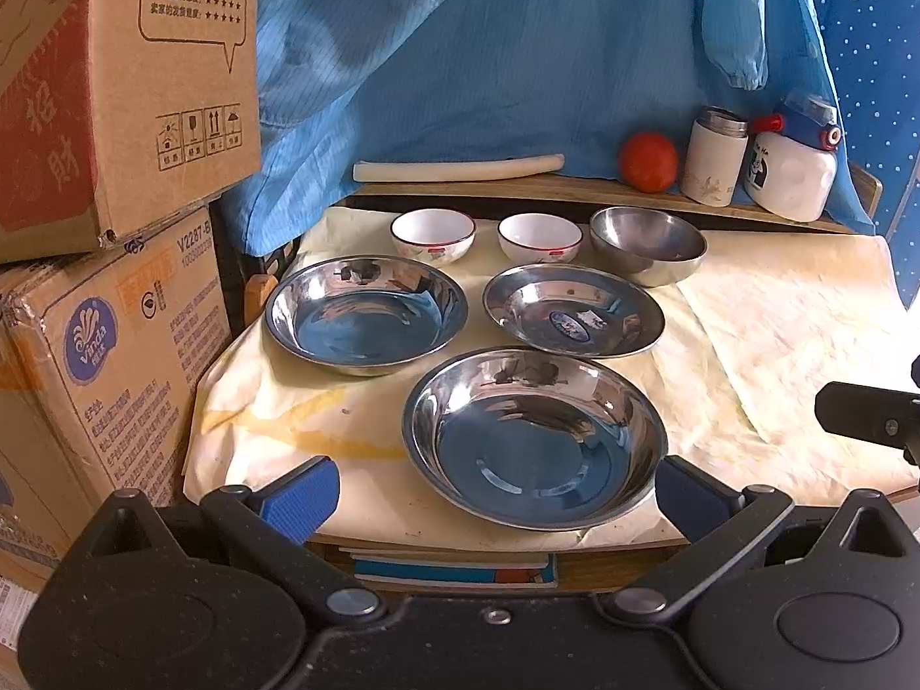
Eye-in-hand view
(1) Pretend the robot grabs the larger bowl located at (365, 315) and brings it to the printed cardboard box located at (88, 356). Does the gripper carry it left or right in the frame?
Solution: left
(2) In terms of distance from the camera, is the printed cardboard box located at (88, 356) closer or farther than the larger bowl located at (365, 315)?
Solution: closer
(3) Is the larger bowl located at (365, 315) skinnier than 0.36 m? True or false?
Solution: True.
